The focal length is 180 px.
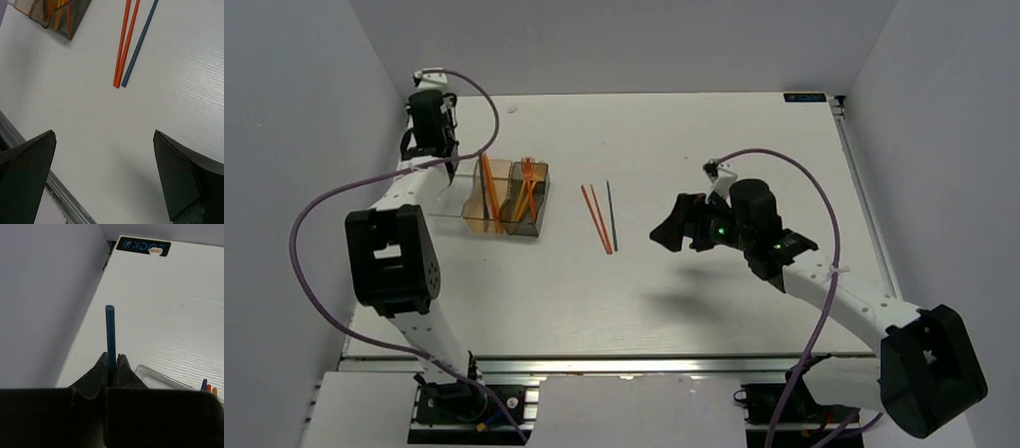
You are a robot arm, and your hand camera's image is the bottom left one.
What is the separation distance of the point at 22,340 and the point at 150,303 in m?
0.23

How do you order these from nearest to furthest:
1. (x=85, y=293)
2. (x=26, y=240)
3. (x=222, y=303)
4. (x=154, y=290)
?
(x=26, y=240)
(x=222, y=303)
(x=154, y=290)
(x=85, y=293)

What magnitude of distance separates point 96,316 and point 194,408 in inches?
13.13

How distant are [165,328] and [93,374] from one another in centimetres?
23.9

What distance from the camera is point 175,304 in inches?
12.47

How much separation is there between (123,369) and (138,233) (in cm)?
35.3

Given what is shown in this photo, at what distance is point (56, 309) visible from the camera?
34.7 cm

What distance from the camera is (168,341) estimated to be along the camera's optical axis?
0.994ft

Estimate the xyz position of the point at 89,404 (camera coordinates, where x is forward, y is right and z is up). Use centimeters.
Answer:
(4.6, -0.6, -1.7)

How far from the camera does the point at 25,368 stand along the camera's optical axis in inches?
12.53

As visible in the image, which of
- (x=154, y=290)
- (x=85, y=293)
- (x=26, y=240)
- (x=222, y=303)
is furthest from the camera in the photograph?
(x=85, y=293)

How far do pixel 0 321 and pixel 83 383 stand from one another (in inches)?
8.75

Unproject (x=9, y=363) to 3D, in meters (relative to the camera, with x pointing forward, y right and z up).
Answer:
(0.288, -0.157, -0.043)

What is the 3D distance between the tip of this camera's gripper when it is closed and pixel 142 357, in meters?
0.17

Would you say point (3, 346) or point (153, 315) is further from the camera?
point (153, 315)

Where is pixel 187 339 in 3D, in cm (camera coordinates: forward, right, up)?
(29.4, 12.5, -0.6)

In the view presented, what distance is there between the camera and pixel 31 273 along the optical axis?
0.28 m

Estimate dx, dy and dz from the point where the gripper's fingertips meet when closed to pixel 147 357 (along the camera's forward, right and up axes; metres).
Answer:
(0.157, 0.057, -0.018)

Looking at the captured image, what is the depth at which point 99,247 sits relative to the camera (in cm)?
41.2

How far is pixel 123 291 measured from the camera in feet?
1.17

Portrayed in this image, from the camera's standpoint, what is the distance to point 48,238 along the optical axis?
11.22 inches

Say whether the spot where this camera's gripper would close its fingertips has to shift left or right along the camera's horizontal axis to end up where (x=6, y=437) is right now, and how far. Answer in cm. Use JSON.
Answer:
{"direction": "left", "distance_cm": 2.0}

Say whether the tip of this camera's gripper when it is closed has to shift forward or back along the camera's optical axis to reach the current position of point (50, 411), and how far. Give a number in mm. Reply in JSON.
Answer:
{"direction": "back", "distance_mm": 117}

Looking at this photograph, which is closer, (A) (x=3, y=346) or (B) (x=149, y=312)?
(A) (x=3, y=346)

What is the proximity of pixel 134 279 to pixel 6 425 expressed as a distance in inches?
13.88

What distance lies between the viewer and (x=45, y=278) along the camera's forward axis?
303mm

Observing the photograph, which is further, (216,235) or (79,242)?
(79,242)
